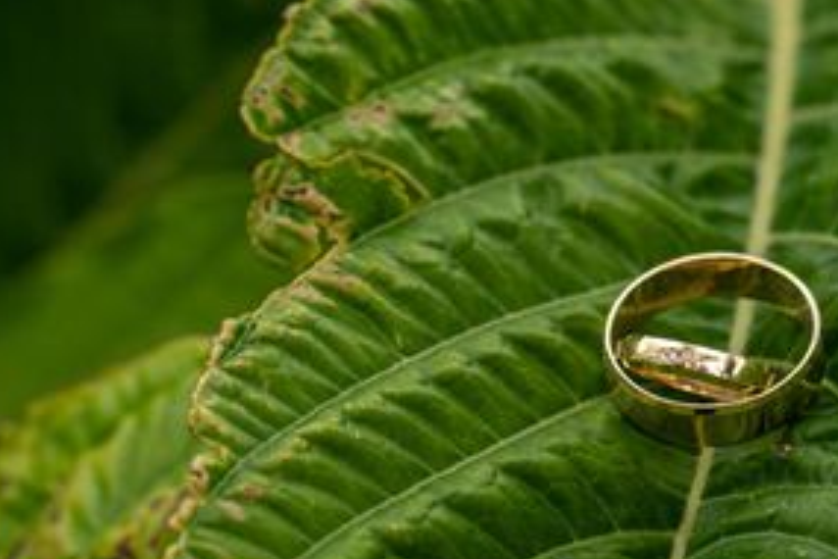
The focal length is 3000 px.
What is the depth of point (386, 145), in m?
0.302
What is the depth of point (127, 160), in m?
0.425
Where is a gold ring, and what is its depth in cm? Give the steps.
Location: (710, 369)
Edge pixels: (604, 363), (821, 342)
Size in pixels = √((821 - 604)² + (363 - 342)²) = 218 px
True size ≈ 2.2 cm
Depth = focal length × true size / size in pixels = 3000 × 2.2 / 218 = 30.3 cm
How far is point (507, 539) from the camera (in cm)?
27.6
